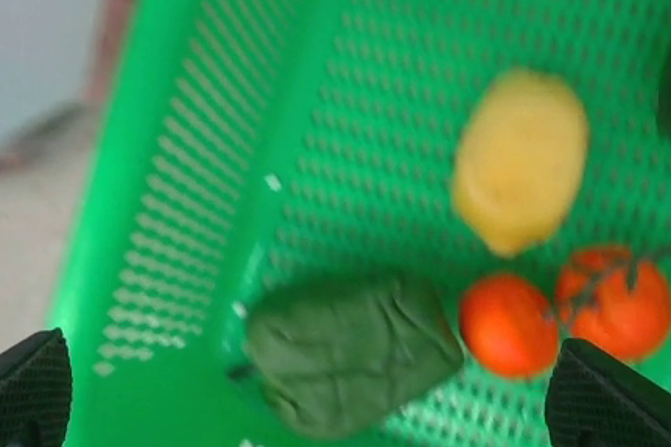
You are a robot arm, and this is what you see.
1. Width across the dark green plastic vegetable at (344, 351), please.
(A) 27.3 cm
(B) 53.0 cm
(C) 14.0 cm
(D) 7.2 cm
(D)
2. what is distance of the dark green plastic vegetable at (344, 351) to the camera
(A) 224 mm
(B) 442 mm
(A)
